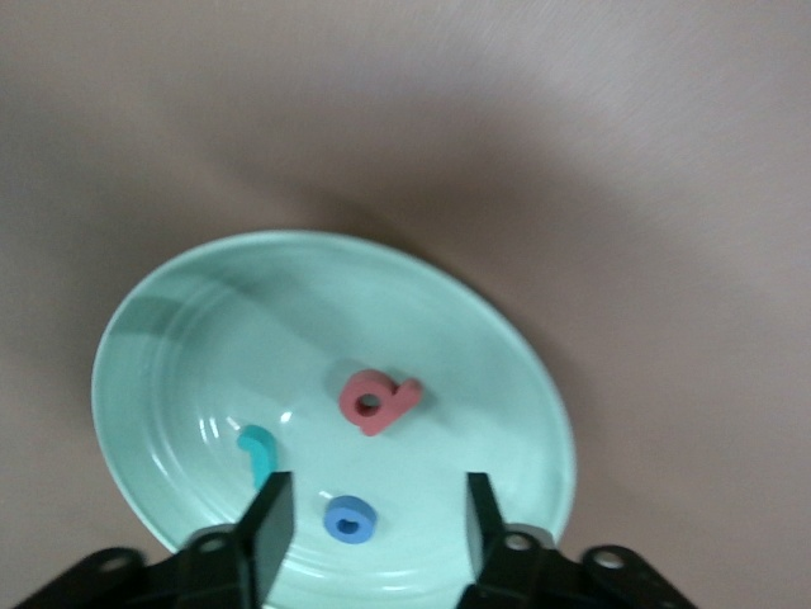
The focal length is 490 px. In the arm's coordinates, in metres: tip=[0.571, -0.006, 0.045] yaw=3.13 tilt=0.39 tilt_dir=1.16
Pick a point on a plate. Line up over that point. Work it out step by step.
Plate: pixel (249, 333)
Where the gripper would land: (399, 418)
Offset right in the image ≈ -0.063 m
Offset up in the image ≈ 0.032 m
Image right, in the arm's axes = (cos(yaw), sin(yaw)) = (cos(3.13), sin(3.13)) = (-1.000, 0.012)
Image up, in the arm's axes = (-sin(yaw), cos(yaw)) = (-0.012, -1.000)
Move = offset right × image right + offset up × image up = -0.063 × (-1.000, 0.012) + 0.032 × (-0.012, -1.000) = (0.063, -0.033) m
Target = tip + move = (0.571, -0.006) + (0.063, -0.033) = (0.634, -0.039) m
Distance to move = √(0.063² + (-0.033)²) = 0.071 m
Lined up before the move (within 0.02 m)? 0.071 ≥ 0.02, so no
